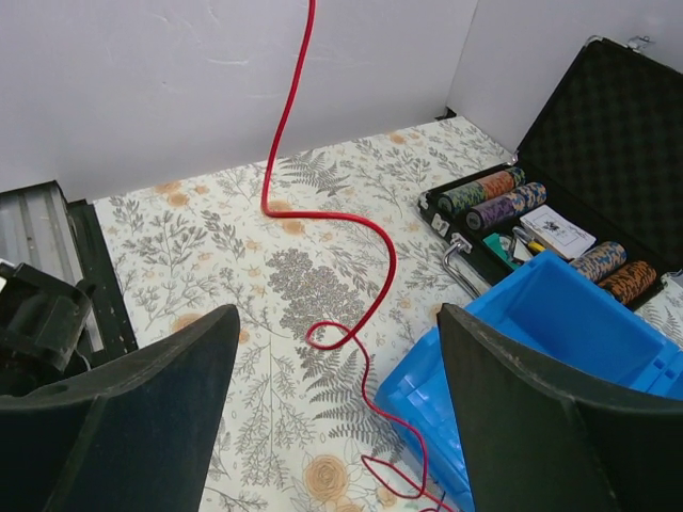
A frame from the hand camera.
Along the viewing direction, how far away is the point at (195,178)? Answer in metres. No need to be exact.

0.64 m.

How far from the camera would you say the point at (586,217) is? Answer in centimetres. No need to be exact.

63 cm.

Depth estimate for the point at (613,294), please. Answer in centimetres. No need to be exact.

52 cm.

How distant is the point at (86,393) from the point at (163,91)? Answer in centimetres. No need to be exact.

61 cm.

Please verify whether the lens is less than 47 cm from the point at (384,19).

No.

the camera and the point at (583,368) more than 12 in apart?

Yes.

